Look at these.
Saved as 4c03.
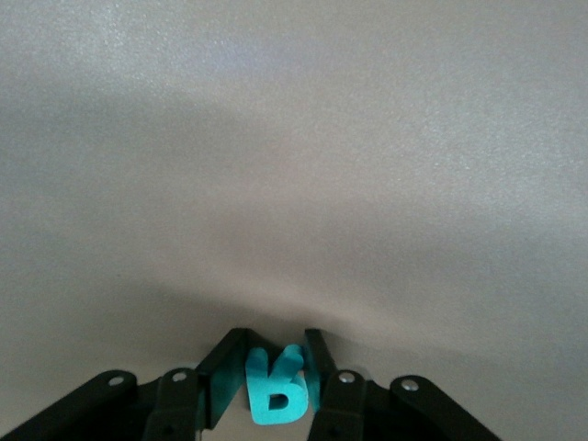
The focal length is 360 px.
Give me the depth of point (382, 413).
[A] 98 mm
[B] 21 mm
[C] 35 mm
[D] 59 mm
A
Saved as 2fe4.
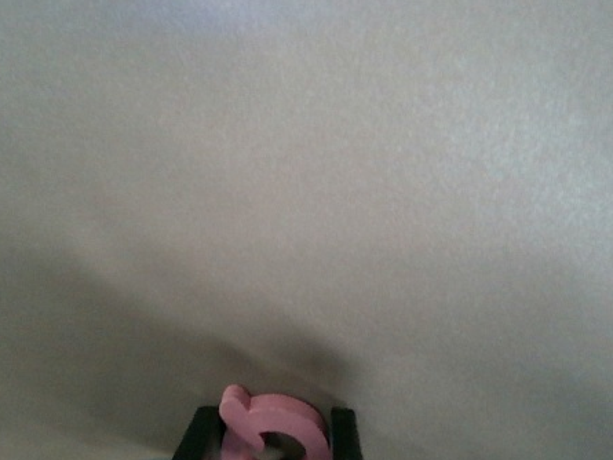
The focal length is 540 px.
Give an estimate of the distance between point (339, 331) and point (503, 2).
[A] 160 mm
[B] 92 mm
B
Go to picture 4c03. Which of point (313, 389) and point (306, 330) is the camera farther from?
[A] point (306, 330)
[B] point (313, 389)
A
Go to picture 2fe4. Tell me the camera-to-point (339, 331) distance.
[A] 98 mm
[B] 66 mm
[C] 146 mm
C
